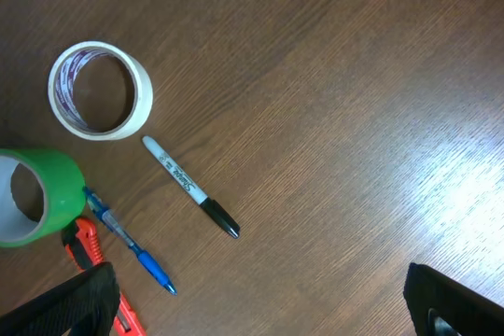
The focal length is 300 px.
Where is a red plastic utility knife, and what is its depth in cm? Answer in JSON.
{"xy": [78, 233], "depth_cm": 31.1}
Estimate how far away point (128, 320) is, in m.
0.322
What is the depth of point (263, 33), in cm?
29.3
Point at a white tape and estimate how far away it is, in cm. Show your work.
Location: (90, 50)
Opposite edges: (74, 134), (124, 52)
Apparent size = √((124 − 74)² + (134 − 52)²) = 96 px
Physical size ≈ 9.1 cm
Distance from the camera = focal length × physical size ÷ apparent size = 300 × 9.1 ÷ 96 = 28.4 cm
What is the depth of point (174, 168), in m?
0.298
